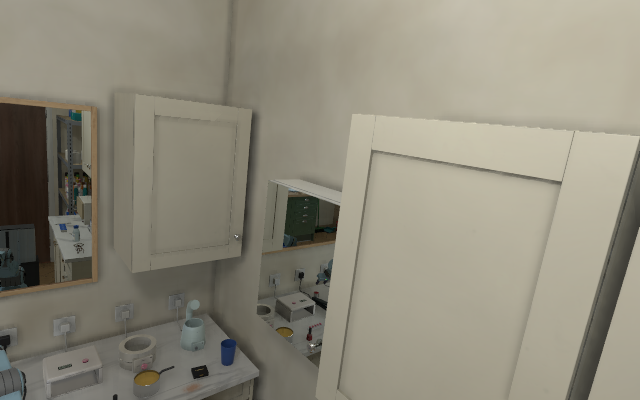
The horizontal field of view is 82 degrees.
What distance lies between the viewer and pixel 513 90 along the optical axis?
0.871 meters

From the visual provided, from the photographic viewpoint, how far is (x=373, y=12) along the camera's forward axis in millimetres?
1181

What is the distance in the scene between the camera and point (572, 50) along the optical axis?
77.9 centimetres

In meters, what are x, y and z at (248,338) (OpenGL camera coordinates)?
(-0.365, -0.708, -1.892)

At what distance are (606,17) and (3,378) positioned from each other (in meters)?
1.767

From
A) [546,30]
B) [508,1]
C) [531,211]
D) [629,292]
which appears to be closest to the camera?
[629,292]

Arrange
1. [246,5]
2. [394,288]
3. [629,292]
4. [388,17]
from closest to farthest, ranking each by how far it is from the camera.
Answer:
[629,292]
[394,288]
[388,17]
[246,5]

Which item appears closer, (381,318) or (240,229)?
(381,318)

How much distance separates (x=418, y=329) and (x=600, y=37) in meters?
0.686

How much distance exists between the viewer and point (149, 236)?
1535mm

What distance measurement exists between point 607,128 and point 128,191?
5.138 feet

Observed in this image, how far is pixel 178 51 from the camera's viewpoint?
1756 millimetres

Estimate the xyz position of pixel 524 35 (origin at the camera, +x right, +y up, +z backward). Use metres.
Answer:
(0.468, 0.377, -0.848)

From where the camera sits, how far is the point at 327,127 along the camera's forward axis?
1.370 meters

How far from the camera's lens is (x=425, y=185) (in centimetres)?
68.9

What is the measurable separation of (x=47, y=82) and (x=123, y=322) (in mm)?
1166

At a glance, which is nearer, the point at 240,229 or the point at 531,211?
the point at 531,211

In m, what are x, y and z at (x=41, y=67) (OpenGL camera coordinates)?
(-1.089, 0.518, -1.448)

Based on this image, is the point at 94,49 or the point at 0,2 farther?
the point at 94,49

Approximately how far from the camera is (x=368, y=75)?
120.8 cm

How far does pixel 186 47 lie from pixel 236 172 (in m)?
0.655

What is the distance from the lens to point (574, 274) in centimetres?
50.7

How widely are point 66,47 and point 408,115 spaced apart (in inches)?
54.46
